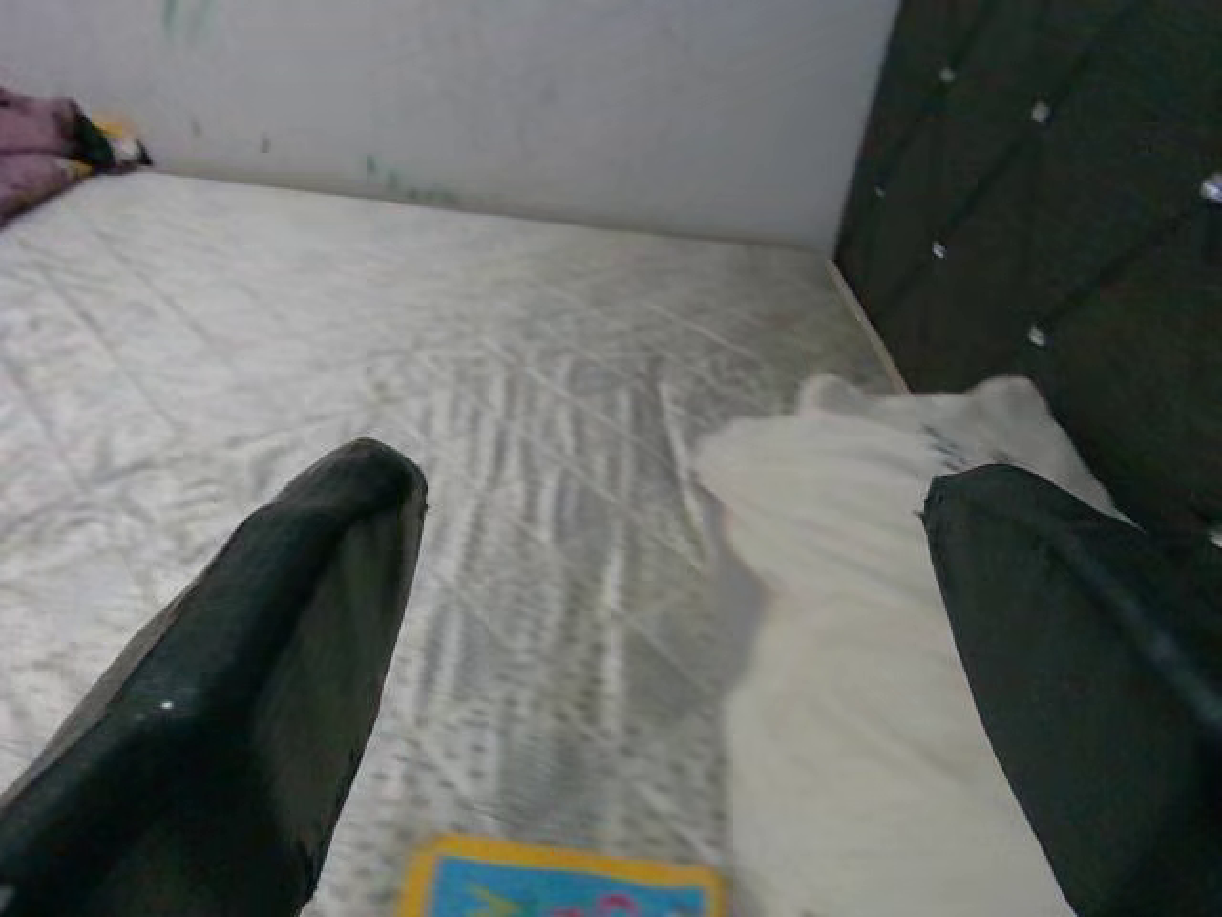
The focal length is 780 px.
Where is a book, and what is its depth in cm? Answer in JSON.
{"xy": [564, 889], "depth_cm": 46.7}
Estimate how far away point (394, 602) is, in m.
0.093
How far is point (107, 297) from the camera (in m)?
1.011
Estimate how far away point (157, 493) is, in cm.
71.1
